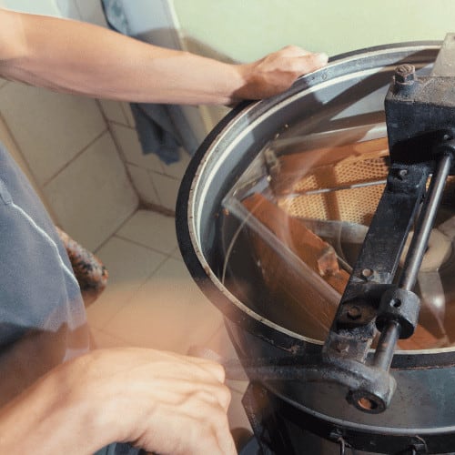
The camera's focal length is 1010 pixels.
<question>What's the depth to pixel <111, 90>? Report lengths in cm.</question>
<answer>Approximately 136.8cm.</answer>
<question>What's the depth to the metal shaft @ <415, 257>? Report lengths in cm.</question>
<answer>Approximately 106.9cm.</answer>
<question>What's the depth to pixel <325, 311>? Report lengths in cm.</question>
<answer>Approximately 122.2cm.</answer>
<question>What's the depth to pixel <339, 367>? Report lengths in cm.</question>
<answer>Approximately 102.5cm.</answer>
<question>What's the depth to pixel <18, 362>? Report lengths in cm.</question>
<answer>Approximately 123.0cm.</answer>
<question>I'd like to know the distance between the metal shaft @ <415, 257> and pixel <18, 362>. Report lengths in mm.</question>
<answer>Approximately 517mm.</answer>
